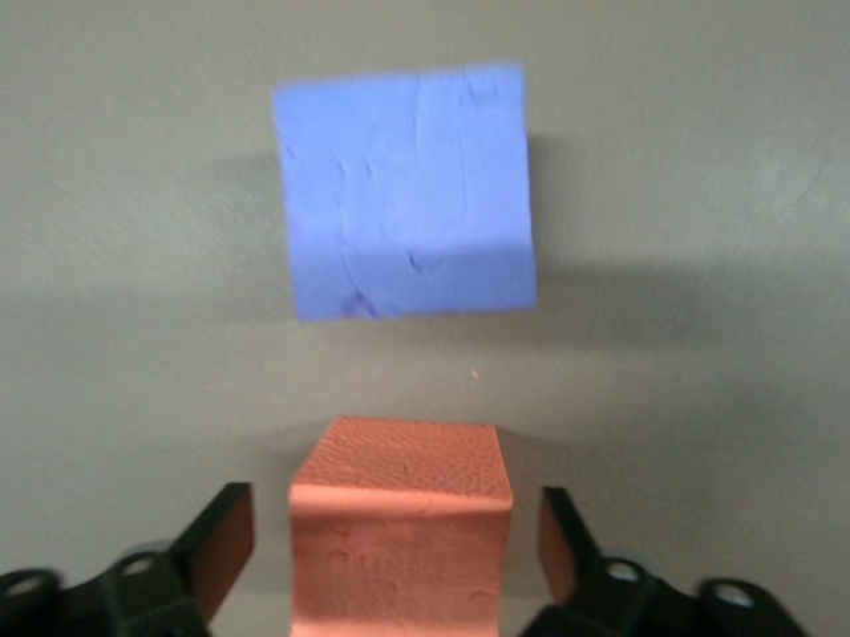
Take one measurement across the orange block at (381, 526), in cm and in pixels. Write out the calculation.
Real size ≈ 5.9 cm
Edges: (291, 526), (510, 526)
Apparent size = 510 − 291 = 219 px
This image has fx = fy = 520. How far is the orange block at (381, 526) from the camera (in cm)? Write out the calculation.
Depth = focal length × real size / apparent size = 520 × 5.9 / 219 = 14.0 cm
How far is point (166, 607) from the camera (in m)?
0.09
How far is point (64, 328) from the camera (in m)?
0.20
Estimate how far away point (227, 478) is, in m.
0.20
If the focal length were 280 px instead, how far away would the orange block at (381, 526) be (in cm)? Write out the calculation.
Depth = focal length × real size / apparent size = 280 × 5.9 / 219 = 7.5 cm
